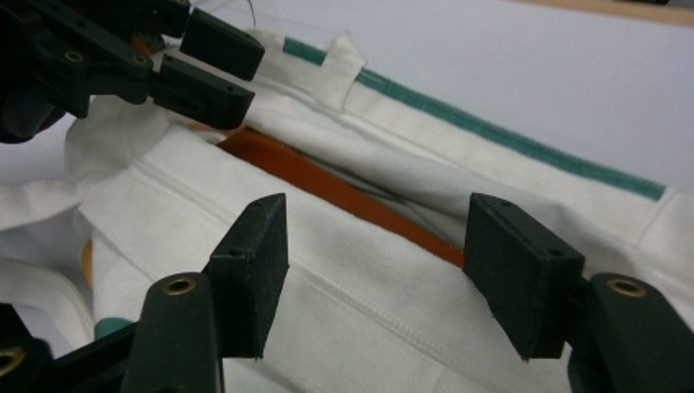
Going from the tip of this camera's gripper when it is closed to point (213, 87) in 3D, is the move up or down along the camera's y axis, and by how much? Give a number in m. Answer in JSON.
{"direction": "up", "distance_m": 0.052}

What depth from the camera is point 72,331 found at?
177 mm

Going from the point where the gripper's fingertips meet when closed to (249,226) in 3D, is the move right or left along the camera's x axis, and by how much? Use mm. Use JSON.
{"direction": "left", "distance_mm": 31}

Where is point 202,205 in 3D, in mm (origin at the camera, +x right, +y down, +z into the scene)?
(-68, 4, 167)

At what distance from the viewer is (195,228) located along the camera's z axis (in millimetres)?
162

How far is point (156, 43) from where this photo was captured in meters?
0.196

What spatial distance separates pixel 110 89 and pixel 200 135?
67mm

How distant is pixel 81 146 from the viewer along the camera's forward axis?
196 millimetres

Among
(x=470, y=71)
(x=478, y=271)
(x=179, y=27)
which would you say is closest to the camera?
(x=478, y=271)

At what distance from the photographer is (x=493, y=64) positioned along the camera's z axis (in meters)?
0.309

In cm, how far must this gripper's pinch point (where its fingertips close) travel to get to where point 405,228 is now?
7.2

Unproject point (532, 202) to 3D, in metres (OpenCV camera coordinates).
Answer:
(0.080, 0.003, 0.151)

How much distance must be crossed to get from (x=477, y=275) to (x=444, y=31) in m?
0.329

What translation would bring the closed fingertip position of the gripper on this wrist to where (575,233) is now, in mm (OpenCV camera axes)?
(80, 8, 25)

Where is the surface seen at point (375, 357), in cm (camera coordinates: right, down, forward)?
(0.8, 4.5, 9.8)

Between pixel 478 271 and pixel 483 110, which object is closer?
pixel 478 271

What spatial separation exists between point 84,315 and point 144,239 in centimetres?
5.8

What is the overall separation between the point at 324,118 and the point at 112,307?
0.151 metres

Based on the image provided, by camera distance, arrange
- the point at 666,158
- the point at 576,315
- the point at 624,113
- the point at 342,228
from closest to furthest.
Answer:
the point at 576,315 < the point at 342,228 < the point at 666,158 < the point at 624,113

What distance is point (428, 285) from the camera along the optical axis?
108 mm

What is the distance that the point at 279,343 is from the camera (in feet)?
0.361

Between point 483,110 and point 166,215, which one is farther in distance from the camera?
point 483,110

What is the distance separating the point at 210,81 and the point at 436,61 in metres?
0.232

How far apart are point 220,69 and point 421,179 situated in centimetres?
13.1

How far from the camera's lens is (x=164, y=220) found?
16.8 centimetres

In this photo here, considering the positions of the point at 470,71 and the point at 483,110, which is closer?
the point at 483,110

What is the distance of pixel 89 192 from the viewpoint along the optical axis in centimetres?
19.7
